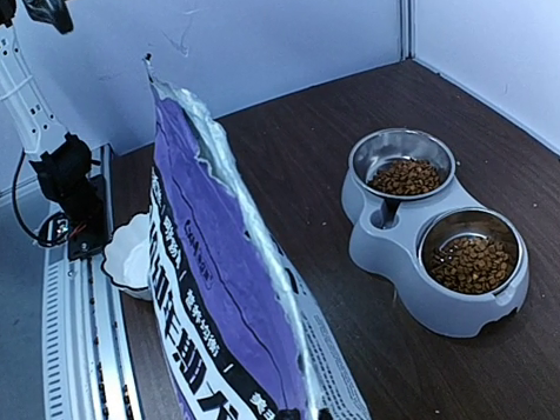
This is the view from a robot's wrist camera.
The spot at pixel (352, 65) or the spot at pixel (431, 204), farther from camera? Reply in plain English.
The spot at pixel (352, 65) is more distant.
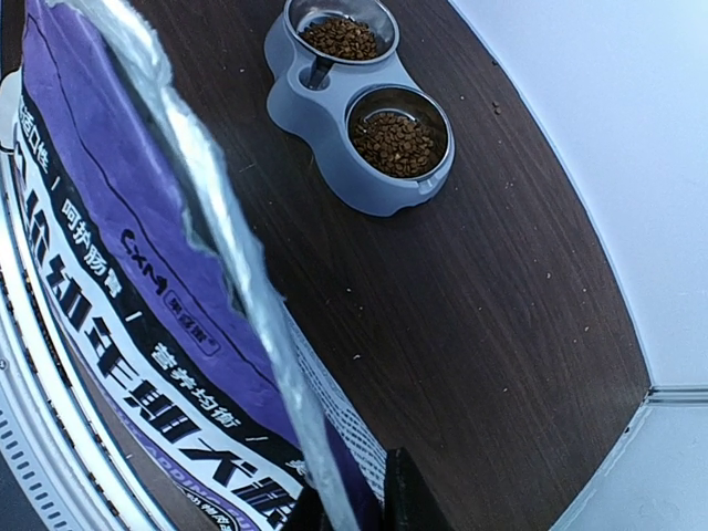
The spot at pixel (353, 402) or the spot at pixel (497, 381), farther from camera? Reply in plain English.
The spot at pixel (497, 381) is more distant.
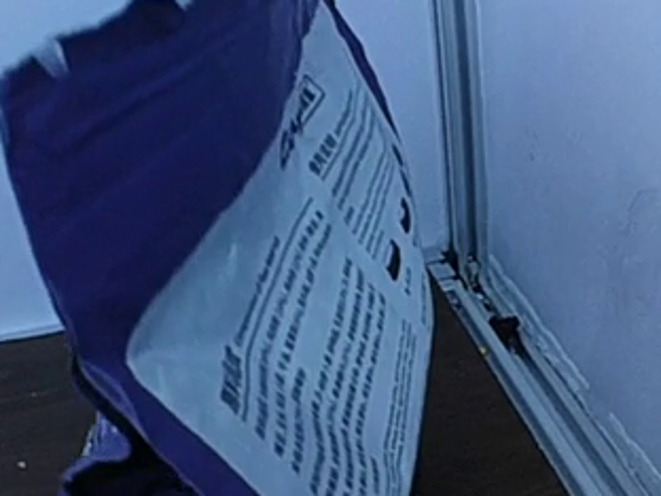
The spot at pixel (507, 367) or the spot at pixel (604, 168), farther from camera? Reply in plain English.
The spot at pixel (507, 367) is more distant.
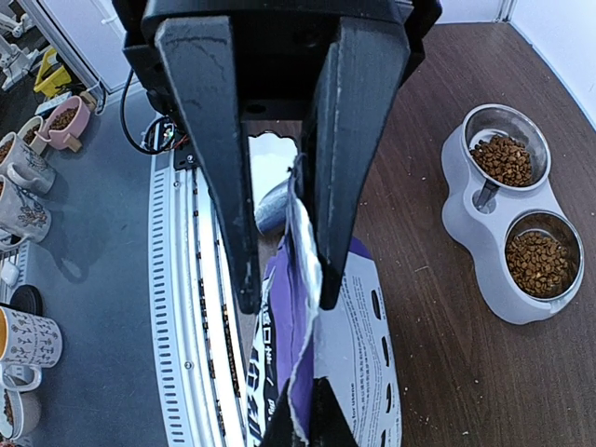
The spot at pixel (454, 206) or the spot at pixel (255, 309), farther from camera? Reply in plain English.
The spot at pixel (454, 206) is more distant.
